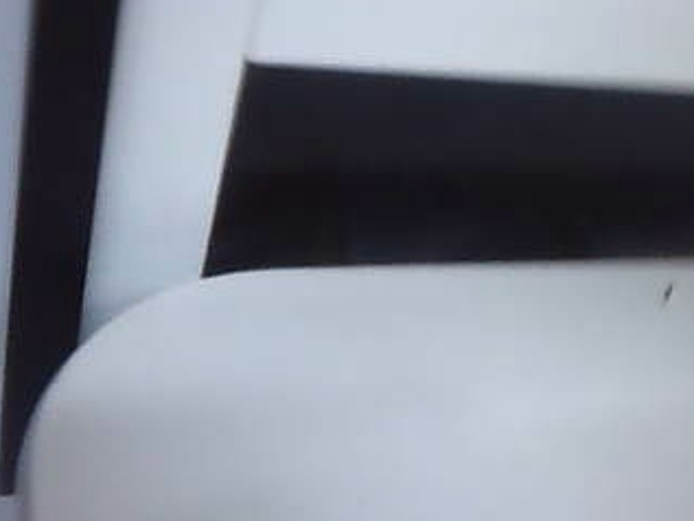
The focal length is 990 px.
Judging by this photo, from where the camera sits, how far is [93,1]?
164 millimetres

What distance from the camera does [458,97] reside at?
216 millimetres

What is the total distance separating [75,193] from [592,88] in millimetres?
115

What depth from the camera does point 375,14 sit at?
195 mm

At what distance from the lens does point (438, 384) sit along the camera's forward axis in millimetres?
201

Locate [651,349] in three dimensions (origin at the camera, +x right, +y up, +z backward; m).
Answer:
(0.069, -0.020, -0.222)

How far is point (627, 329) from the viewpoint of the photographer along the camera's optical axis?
226 mm

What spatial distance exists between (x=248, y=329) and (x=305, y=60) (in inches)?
2.18

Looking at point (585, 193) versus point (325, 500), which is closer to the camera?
point (325, 500)

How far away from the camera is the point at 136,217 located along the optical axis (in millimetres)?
214

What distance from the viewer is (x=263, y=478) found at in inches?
6.89

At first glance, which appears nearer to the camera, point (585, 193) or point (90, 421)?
point (90, 421)

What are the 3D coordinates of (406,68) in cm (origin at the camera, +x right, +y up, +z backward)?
(1.2, 4.0, -20.7)

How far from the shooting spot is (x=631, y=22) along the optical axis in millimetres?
213

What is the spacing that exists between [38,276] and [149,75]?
0.045 metres

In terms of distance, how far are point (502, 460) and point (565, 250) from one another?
8.5cm

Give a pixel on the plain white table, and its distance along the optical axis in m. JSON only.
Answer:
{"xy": [585, 498], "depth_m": 0.185}
